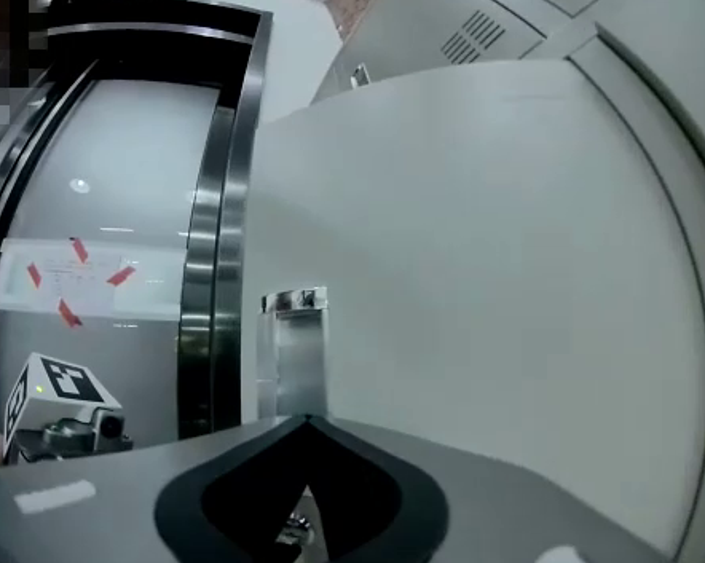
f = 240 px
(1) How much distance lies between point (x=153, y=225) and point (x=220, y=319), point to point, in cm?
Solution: Around 48.5 cm.
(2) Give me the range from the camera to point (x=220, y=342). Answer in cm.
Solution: Around 46.2 cm.
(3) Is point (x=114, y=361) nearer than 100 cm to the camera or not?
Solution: Yes.
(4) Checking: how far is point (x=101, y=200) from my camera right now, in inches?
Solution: Around 21.6 in.
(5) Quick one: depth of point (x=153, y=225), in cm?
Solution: Around 63.4 cm.
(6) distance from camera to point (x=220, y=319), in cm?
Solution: Around 47.6 cm.
